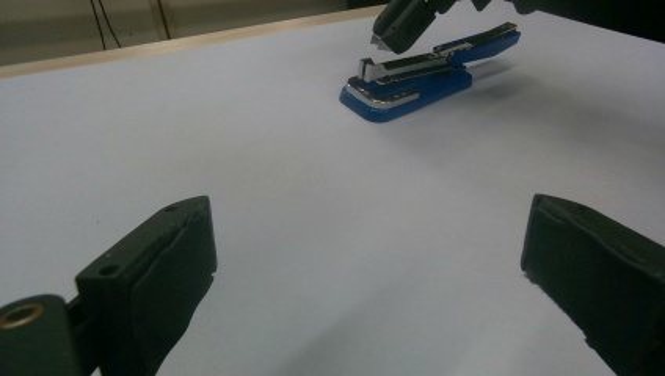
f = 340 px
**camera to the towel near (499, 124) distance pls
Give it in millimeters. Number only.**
no towel in this image

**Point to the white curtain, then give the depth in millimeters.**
no white curtain visible

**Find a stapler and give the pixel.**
(416, 74)

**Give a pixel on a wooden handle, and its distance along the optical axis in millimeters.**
no wooden handle visible

